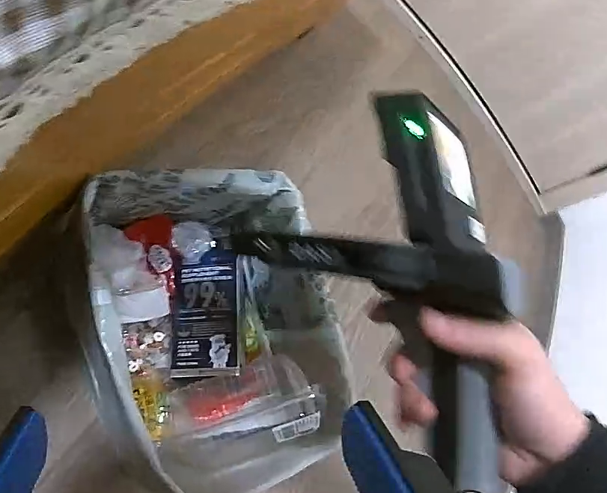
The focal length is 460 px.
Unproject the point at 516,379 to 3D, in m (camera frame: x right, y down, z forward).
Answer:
(0.110, 0.062, 0.209)

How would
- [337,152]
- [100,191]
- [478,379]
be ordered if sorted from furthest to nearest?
[337,152], [100,191], [478,379]

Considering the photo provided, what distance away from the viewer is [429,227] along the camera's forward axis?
222mm

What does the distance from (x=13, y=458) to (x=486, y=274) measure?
0.196 metres

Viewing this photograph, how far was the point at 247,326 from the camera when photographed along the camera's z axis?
0.488m

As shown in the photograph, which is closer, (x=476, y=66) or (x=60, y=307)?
(x=60, y=307)

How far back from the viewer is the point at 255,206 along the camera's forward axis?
46.2 cm

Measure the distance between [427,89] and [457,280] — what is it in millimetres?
1046

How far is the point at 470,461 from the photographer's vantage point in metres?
0.201

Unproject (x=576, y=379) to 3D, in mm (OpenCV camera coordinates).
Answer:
(698, 295, 966)

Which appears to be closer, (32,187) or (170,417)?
(32,187)

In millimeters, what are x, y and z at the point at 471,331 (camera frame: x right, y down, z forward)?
(81, 38, 206)

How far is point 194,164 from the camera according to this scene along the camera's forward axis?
24.07 inches

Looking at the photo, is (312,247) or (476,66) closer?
(312,247)

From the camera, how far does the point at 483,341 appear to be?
205 millimetres

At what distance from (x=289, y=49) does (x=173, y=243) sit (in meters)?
0.550

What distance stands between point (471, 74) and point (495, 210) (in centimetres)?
39.9

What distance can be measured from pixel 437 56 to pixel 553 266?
0.693 meters

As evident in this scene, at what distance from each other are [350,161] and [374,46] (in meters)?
0.408

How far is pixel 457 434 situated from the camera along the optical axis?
0.673ft

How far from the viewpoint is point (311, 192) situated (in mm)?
737

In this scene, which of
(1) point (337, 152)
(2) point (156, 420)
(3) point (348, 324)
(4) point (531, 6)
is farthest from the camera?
(4) point (531, 6)

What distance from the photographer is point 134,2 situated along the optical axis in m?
0.131
